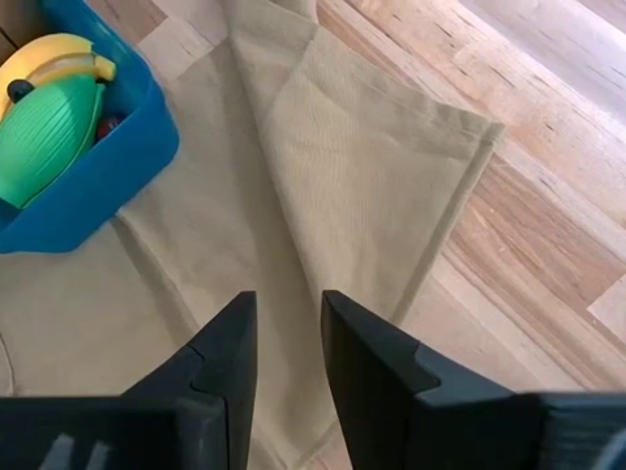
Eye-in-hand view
From the fingertips, how would one move along the gripper's axes to arrive at the banana, in cm? left by 13.2 centimetres, then up by 6.8 centimetres, then forward by 18.7 centimetres
Relative to the hand, does the tan cloth at (x=301, y=204) fall on the left or right? right
Along the approach vector, what's the offset from the TCP to the tan cloth at (x=301, y=204), in cm? 13.1 centimetres
